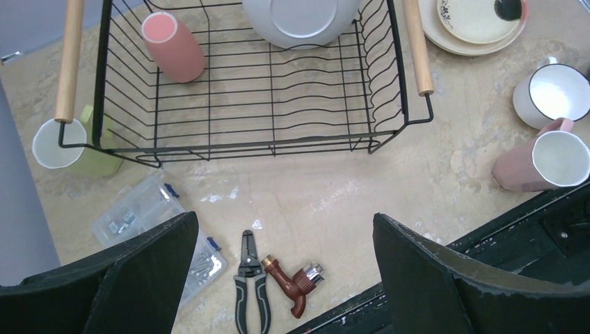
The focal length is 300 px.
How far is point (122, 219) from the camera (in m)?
0.49
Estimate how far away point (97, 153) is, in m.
0.47
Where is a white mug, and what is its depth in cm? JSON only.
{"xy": [552, 93], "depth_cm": 51.0}
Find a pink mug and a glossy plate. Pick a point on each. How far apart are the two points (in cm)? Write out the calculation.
Pink mug: at (174, 50), depth ≈ 48.2 cm
Glossy plate: at (300, 24), depth ≈ 51.7 cm
Gap in the image plane ≈ 21.1 cm
Depth gap = 51.7 - 48.2 = 3.5 cm
Distance = √(gap in the image plane² + depth gap²) = √(21.1² + 3.5²) = 21.4 cm
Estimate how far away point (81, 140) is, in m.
0.44
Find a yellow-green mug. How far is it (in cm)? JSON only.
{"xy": [81, 160], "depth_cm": 45.1}
